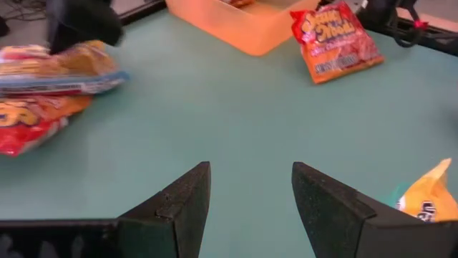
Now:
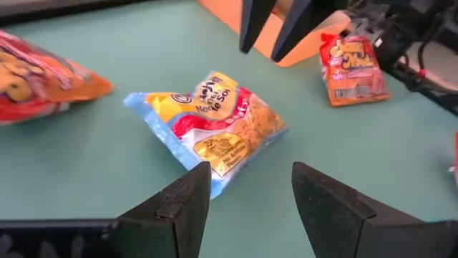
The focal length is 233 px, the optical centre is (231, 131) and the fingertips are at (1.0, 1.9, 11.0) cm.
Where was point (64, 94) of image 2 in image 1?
[59, 111]
